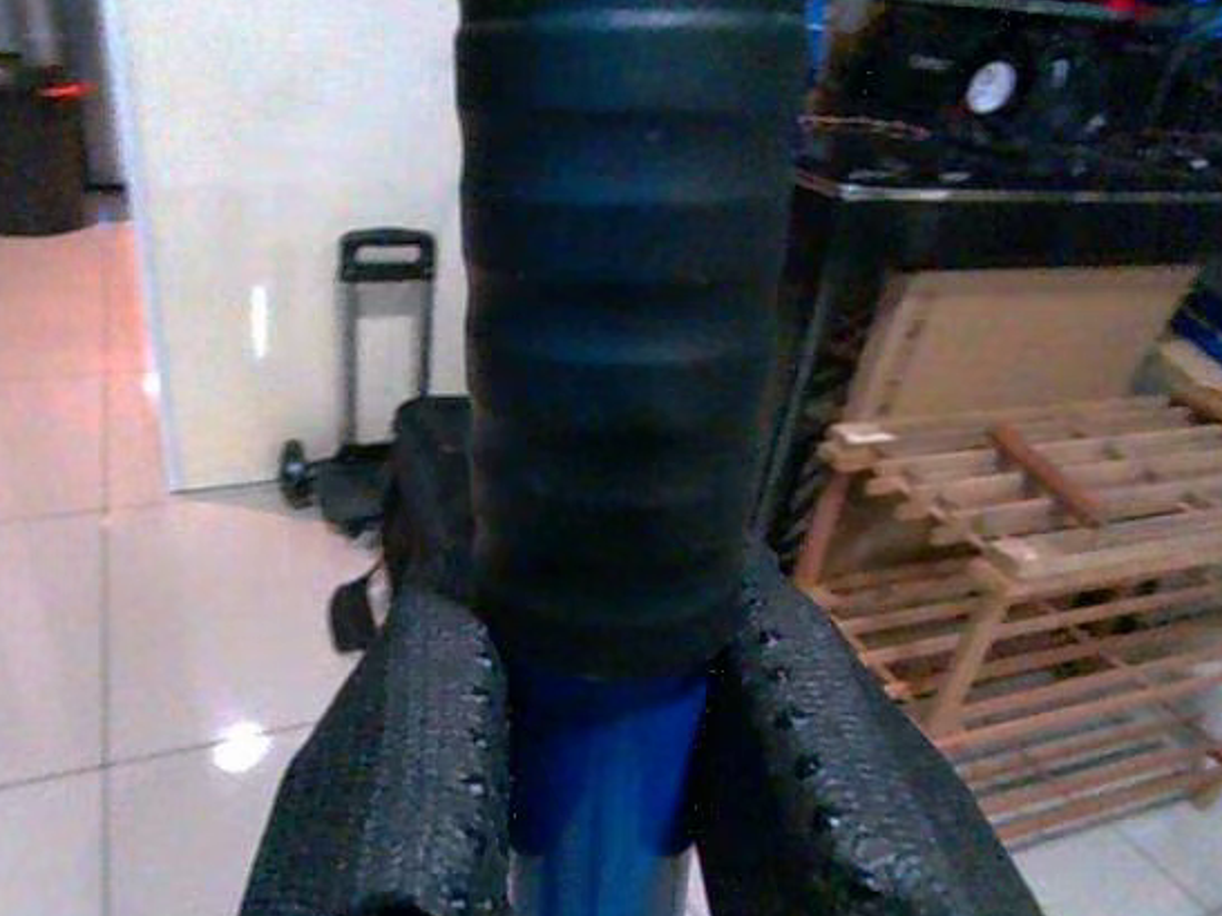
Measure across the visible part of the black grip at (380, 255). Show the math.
Actual span ≈ 14.1 cm
Opposite edges: (340, 255), (434, 255)
Apparent span = 434 − 340 = 94 px
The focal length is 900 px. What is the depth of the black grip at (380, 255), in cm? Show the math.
Distance = focal length × actual span ÷ apparent span = 900 × 14.1 ÷ 94 = 135.0 cm
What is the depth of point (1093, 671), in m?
1.008
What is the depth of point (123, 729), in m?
1.038
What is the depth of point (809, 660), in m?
0.075
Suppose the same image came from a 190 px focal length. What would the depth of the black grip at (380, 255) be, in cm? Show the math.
Distance = focal length × actual span ÷ apparent span = 190 × 14.1 ÷ 94 = 28.5 cm
